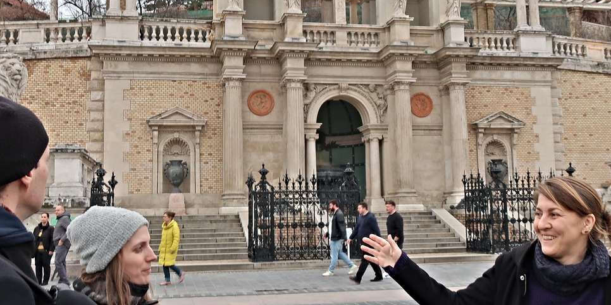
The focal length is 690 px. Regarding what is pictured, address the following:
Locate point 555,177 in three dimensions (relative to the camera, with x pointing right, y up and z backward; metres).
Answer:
(1.26, -0.12, -3.48)

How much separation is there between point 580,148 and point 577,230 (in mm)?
27029

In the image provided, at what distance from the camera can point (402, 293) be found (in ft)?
38.9

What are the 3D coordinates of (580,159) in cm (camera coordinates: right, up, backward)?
(1119, -28, -2820)

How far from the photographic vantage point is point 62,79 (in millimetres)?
24113

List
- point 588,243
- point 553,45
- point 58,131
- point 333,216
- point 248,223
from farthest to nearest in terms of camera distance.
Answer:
point 553,45 → point 58,131 → point 248,223 → point 333,216 → point 588,243

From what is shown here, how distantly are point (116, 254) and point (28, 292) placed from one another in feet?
4.00

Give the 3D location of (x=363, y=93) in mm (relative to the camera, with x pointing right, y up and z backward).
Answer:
(2158, 2200, -25635)

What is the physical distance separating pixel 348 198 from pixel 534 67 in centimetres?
1282

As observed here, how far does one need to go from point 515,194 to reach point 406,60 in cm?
611

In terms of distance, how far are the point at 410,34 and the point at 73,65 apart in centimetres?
1272

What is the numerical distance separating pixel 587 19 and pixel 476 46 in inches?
830

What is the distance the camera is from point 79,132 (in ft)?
78.7

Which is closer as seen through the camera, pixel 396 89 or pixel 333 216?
pixel 333 216

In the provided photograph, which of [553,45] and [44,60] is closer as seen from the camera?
[44,60]

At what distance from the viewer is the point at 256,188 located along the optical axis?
20.6 m

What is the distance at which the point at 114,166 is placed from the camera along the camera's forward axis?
2364 cm

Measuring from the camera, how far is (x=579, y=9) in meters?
39.1

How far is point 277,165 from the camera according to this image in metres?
24.9

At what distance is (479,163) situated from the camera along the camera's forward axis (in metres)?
26.7

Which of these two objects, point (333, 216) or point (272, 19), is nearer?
point (333, 216)

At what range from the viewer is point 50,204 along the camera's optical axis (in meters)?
15.6

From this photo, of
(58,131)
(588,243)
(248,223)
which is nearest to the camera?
(588,243)
